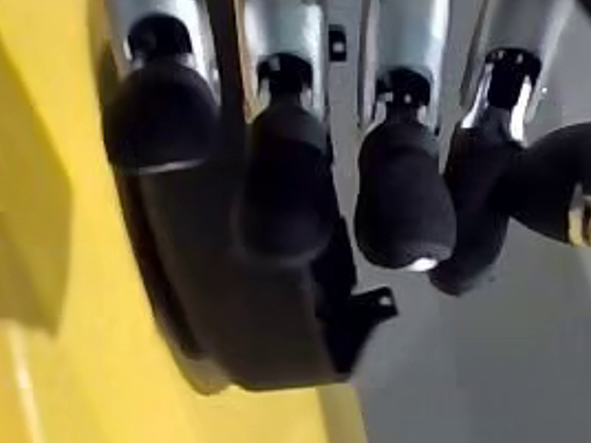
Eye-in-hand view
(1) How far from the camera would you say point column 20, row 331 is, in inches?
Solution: 4.0 inches
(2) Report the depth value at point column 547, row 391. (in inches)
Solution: 26.9 inches
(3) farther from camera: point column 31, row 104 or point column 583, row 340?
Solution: Point column 583, row 340
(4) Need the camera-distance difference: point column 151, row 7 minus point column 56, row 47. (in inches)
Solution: -1.2 inches
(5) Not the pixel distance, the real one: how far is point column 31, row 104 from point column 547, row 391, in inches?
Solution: 26.2 inches
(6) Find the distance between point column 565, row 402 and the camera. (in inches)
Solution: 26.8 inches
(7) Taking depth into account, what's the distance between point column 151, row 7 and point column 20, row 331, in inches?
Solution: 2.2 inches
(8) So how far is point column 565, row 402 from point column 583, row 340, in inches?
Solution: 2.6 inches
